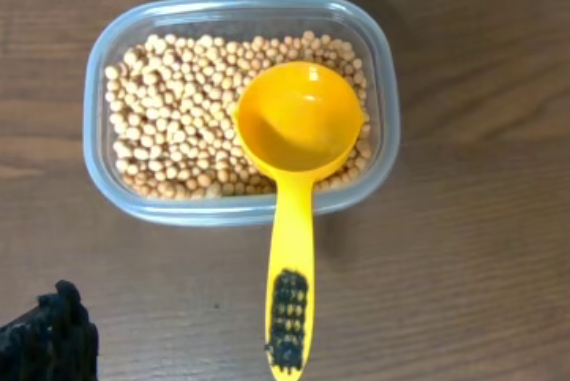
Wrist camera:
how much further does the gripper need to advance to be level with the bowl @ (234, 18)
21.1 centimeters
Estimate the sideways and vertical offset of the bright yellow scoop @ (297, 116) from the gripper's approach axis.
Left 1.8 centimeters, down 3.5 centimeters
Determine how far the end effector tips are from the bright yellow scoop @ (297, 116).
18.8 centimeters
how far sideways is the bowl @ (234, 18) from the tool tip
Left 5.4 centimeters
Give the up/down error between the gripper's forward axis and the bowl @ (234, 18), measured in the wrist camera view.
Up 1.2 centimeters
